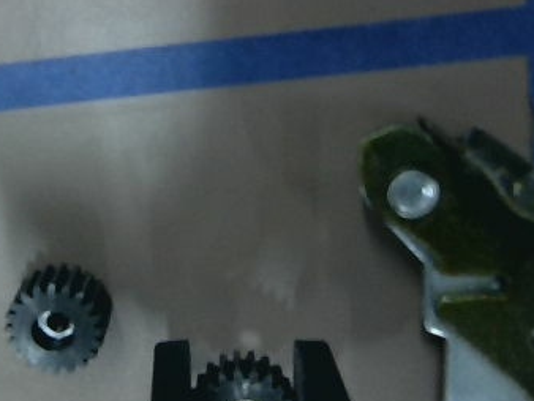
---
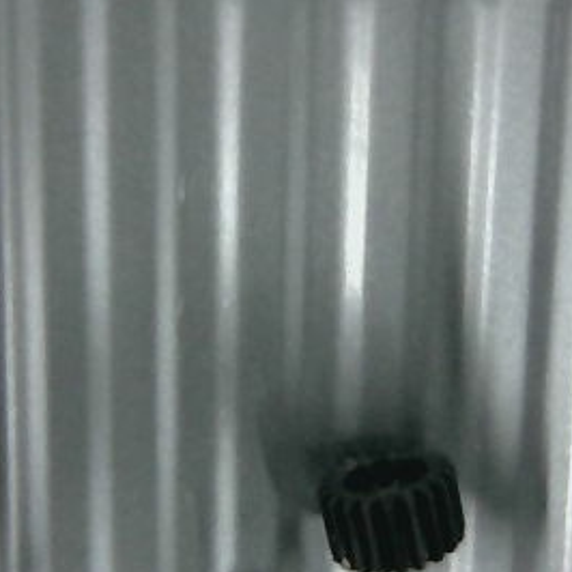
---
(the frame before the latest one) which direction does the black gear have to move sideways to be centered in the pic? right
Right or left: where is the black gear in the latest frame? right
